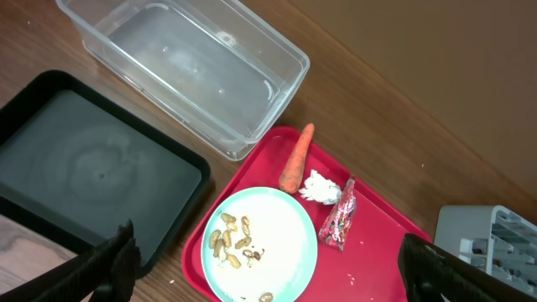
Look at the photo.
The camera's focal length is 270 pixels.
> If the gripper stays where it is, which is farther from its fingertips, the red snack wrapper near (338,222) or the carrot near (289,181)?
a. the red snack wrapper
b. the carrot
a. the red snack wrapper
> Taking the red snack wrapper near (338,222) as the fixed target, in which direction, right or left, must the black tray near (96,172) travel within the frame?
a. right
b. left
a. right
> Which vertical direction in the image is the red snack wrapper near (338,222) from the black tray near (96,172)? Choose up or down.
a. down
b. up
a. down
